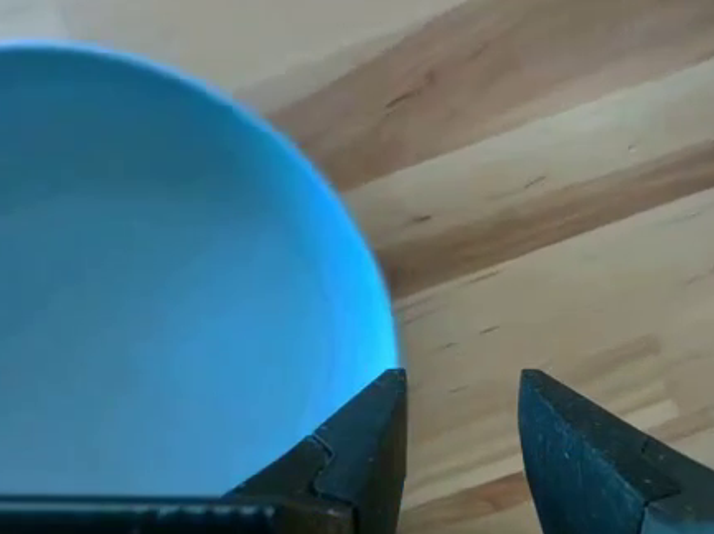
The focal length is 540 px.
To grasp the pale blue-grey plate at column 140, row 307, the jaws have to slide left.
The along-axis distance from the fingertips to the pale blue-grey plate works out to 7.9cm.
